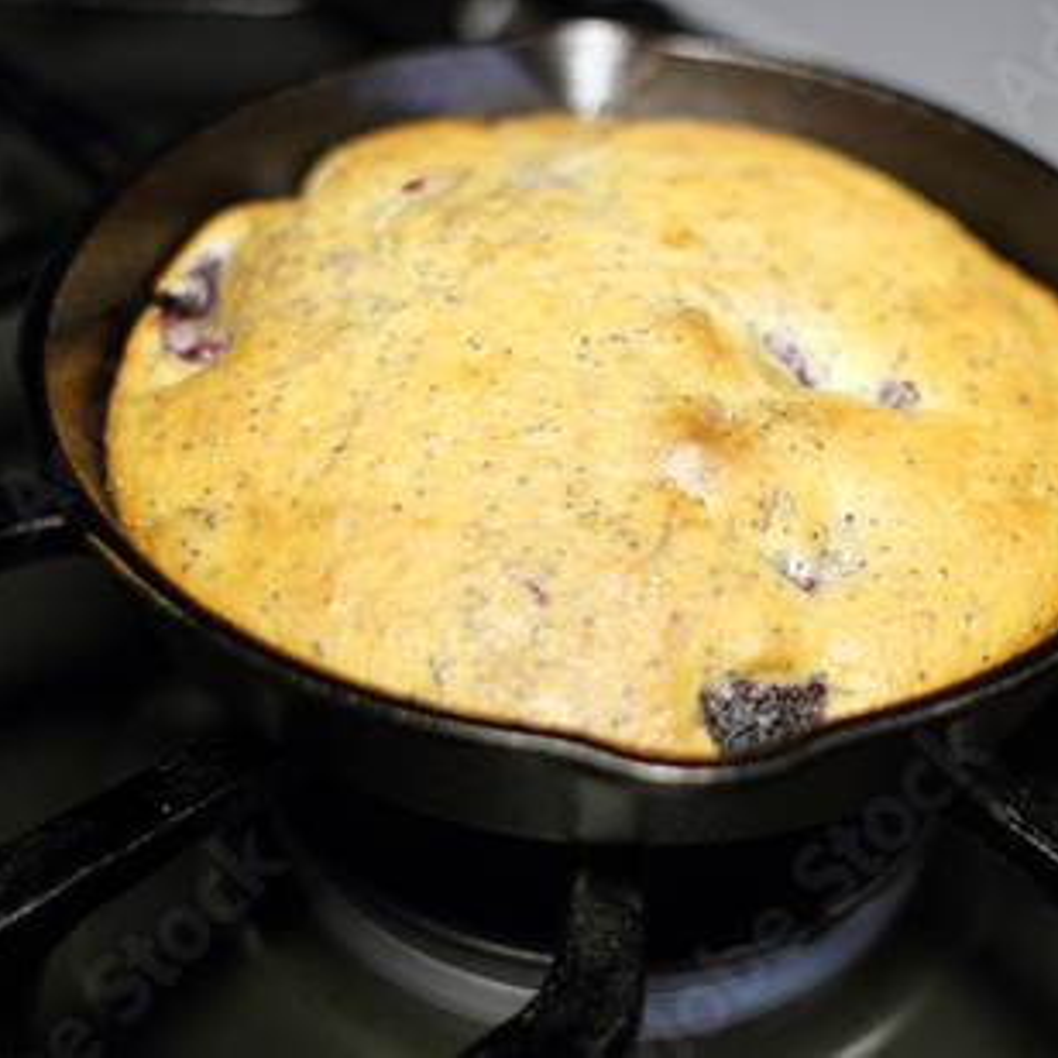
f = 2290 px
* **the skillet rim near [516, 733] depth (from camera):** 35 centimeters
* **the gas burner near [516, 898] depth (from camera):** 42 centimeters
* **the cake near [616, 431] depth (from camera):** 43 centimeters
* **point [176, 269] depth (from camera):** 49 centimeters
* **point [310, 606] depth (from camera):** 41 centimeters
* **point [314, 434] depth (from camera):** 43 centimeters
